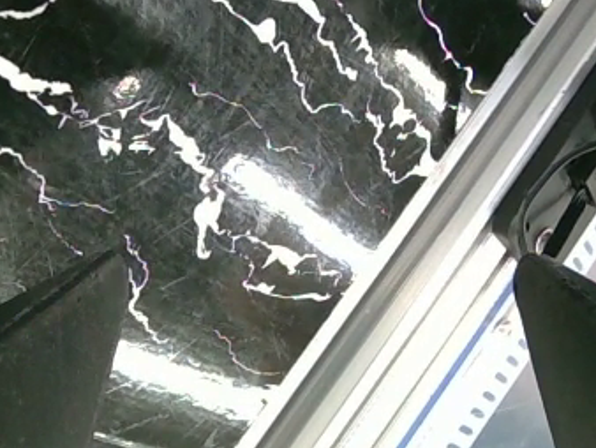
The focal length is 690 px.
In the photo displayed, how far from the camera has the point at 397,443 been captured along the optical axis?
0.34m

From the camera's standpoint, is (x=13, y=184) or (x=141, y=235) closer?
(x=13, y=184)

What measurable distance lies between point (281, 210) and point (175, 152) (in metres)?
0.05

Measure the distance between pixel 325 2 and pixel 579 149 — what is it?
16.2 centimetres

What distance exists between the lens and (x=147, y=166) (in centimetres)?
19.0

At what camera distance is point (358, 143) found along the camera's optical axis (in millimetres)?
236

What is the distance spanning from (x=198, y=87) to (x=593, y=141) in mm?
201

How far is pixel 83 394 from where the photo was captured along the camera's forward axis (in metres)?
0.12

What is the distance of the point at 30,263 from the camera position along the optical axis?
182 mm

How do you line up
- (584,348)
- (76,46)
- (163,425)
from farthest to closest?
(163,425) > (76,46) > (584,348)

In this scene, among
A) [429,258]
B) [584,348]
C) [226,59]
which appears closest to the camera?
[584,348]

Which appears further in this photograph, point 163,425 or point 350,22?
point 163,425

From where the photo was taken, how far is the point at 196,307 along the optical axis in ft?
0.73

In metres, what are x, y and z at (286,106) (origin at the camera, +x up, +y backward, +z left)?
(0.036, -0.210, 0.003)

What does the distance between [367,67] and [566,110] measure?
129 millimetres

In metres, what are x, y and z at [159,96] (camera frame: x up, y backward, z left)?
(0.034, -0.183, 0.037)

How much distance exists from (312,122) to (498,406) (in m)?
0.24

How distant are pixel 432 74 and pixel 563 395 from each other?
0.15m

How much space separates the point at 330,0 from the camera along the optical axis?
203 millimetres

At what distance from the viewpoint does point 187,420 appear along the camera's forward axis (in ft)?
0.80

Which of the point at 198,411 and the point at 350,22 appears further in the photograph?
the point at 198,411

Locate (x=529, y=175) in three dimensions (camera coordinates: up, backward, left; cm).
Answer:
(2.2, -30.4, -10.5)

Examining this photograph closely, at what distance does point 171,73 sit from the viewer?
182mm
